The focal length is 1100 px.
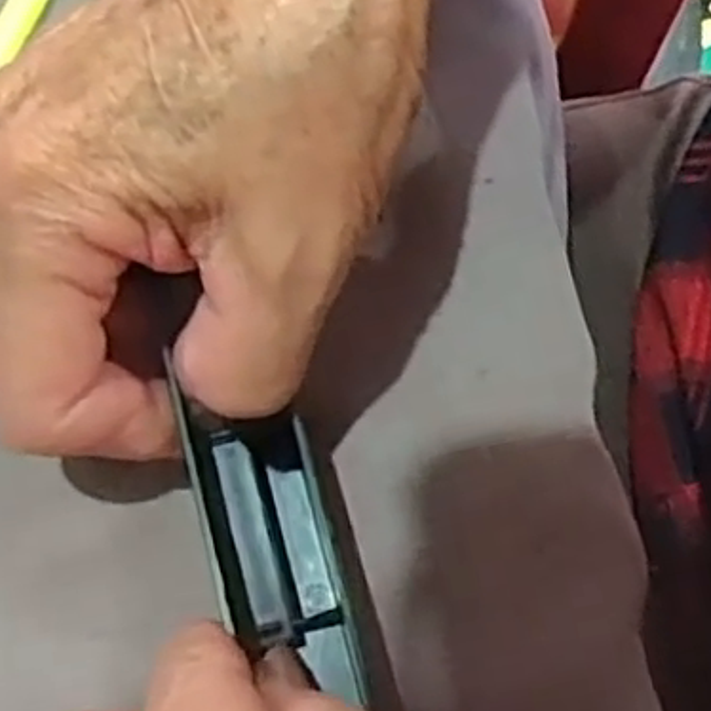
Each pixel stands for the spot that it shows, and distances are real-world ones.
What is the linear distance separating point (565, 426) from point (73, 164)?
121 mm

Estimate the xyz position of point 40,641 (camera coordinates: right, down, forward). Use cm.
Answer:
(-6.6, 6.0, 23.3)

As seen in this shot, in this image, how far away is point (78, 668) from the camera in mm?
233

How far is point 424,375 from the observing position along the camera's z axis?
9.77 inches

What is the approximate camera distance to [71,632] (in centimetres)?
23.4

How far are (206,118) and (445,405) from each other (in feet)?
0.301

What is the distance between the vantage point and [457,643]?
0.233 m

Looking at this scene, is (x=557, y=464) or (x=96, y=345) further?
(x=557, y=464)

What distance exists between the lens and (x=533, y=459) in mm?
241

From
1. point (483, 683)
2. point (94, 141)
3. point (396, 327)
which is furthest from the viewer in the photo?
point (396, 327)

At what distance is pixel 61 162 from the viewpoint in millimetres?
185

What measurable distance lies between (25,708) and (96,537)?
1.45 inches

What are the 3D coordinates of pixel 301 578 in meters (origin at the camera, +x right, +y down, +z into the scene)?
(-0.012, 0.048, 0.237)

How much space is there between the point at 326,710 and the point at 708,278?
195 millimetres

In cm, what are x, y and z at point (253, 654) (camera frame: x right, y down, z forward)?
(-2.0, 6.0, 22.2)

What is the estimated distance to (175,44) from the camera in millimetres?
186

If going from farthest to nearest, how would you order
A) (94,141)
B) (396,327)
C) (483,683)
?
(396,327), (483,683), (94,141)

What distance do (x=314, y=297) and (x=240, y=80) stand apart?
40 mm

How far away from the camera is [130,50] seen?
7.40 inches

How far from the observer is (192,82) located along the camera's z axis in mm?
185

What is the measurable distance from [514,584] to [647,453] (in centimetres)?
12.1

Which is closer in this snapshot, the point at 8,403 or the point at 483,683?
the point at 8,403

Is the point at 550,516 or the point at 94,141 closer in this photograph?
the point at 94,141
